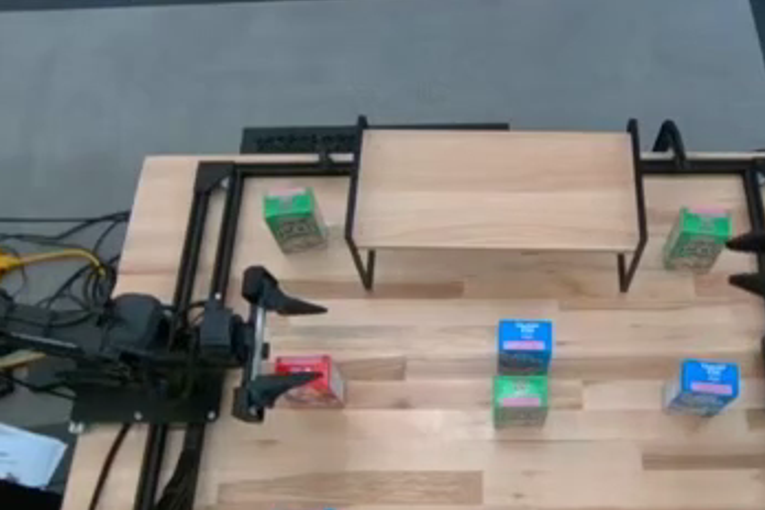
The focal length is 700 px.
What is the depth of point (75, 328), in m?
0.858
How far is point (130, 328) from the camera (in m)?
0.760
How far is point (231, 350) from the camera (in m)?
0.817
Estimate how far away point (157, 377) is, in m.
0.893
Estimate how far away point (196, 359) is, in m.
0.818
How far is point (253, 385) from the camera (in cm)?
79.6
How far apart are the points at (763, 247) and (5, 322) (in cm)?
90.1
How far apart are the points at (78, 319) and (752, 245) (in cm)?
80.2
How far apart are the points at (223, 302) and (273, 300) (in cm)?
6.4
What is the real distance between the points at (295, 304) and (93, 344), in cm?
24.8
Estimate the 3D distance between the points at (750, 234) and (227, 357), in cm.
59.8
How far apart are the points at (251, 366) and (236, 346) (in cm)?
3.1
